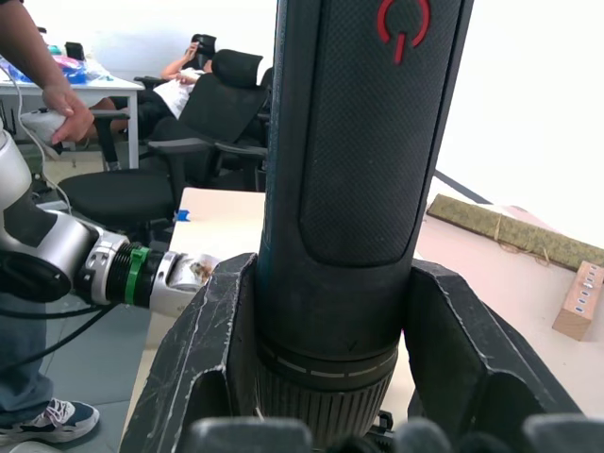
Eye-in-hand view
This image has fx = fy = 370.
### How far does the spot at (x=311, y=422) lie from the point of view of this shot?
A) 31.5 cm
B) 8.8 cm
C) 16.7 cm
B

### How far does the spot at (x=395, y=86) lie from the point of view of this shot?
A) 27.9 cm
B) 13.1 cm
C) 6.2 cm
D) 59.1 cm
C

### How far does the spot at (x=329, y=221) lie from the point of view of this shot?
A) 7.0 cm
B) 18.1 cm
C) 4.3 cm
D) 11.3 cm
A

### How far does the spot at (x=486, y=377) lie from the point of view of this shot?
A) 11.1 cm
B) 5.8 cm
B

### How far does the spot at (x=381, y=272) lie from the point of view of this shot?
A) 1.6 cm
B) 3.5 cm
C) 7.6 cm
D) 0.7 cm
C

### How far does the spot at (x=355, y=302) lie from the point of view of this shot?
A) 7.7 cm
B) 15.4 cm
A

